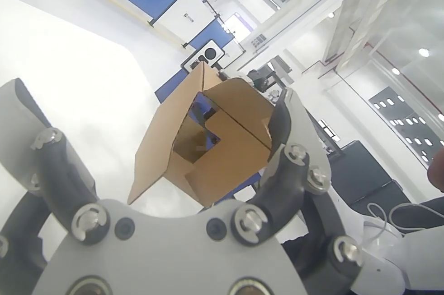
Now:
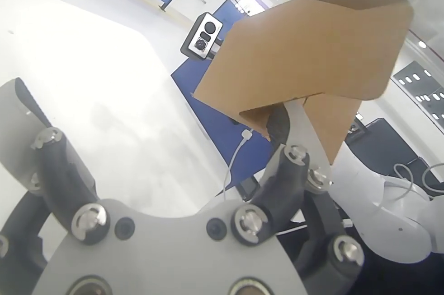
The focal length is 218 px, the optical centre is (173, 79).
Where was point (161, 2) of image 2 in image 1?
[150, 17]
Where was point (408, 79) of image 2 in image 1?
[382, 104]
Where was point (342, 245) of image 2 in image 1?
on the gripper
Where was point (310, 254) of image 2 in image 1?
on the gripper
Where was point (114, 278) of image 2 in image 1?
on the gripper
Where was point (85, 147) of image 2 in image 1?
hidden
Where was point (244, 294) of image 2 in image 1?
on the gripper
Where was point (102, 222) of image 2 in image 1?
on the gripper
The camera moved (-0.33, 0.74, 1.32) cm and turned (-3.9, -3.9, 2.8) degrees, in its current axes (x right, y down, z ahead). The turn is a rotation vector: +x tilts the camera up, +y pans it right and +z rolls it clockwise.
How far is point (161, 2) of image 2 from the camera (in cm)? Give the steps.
Match in image 1: (150, 17)
Lens distortion: small
With the camera's turn undone = (150, 17) rotated by (3.9, 3.9, -2.8) degrees = (161, 2)
Parallax in x = 161 - 161 = 0 px, too small to triangulate
Depth by eye: about 410.3 cm
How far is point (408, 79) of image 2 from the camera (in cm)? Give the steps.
Match in image 1: (382, 104)
Lens distortion: too large to triangulate
Depth by eye: about 559.9 cm
